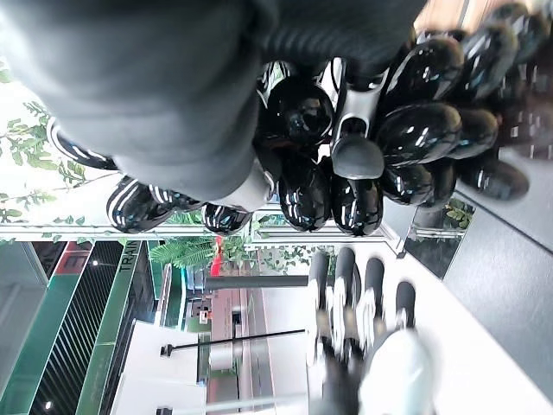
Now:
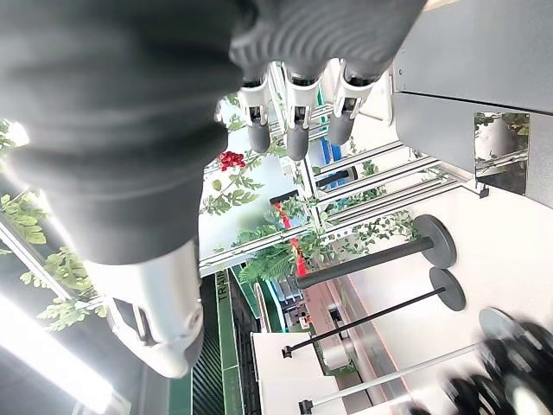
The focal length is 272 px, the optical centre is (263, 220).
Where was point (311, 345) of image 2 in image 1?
[196, 348]
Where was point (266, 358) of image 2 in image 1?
[140, 351]
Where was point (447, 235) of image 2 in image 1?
[357, 280]
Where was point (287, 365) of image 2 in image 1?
[161, 364]
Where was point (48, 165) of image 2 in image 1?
moved
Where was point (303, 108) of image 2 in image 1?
moved
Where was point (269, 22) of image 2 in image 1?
moved
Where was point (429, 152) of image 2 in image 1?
hidden
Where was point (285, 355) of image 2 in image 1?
[163, 354]
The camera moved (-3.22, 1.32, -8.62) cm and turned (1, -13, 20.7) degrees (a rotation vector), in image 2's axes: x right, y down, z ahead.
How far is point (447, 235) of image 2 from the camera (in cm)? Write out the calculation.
In image 1: (357, 280)
Lens distortion: small
Without the rotation = (357, 280) rotated by (-1, 13, -20.7) degrees = (452, 239)
Disparity in x = 452 − 447 = 5 px, too small to triangulate
Depth by eye ≈ 143.5 cm
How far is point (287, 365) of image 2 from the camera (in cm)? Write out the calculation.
In image 1: (161, 364)
Lens distortion: small
Without the rotation = (161, 364) rotated by (-1, 13, -20.7) degrees = (281, 380)
Disparity in y = 380 − 365 = 15 px
Pixels from centre = 380 − 220 = 160 px
Depth = (focal length × move down − pixels from centre × move ahead) / disparity = (272 × 1.32 − 160 × (-8.62)) / 15 = (359.04 − (-1379.2)) / 15 = 1738.24 / 15 = 115.9 cm
